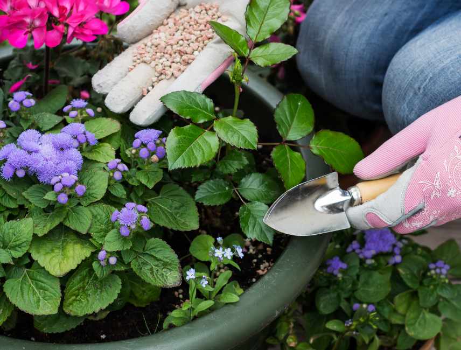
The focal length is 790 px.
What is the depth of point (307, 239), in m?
0.957
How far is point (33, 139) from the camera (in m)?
0.908
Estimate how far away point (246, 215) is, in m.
0.960
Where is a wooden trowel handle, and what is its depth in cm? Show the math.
Location: (374, 187)
Edges: (354, 203), (401, 174)
Size in pixels = sqrt((401 - 354)^2 + (203 - 174)^2) = 55 px
True size: about 6.6 cm
Depth = focal length * true size / size in pixels = 790 * 6.6 / 55 = 94.8 cm
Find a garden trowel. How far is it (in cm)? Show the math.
Location: (321, 204)
Edges: (264, 222), (399, 175)
Size in pixels = sqrt((399 - 264)^2 + (222 - 175)^2) = 143 px
True size: about 17.1 cm
Depth = focal length * true size / size in pixels = 790 * 17.1 / 143 = 94.5 cm
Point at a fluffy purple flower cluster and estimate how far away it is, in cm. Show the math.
Location: (378, 245)
Edges: (349, 245), (402, 246)
Size in pixels = sqrt((402 - 349)^2 + (246 - 245)^2) = 53 px
True size: about 7.8 cm
Depth = focal length * true size / size in pixels = 790 * 7.8 / 53 = 116.3 cm
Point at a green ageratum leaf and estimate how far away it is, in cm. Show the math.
Location: (61, 250)
Edges: (30, 253), (95, 247)
Size in pixels = sqrt((95 - 30)^2 + (253 - 247)^2) = 65 px
True size: about 7.3 cm
Depth = focal length * true size / size in pixels = 790 * 7.3 / 65 = 88.7 cm
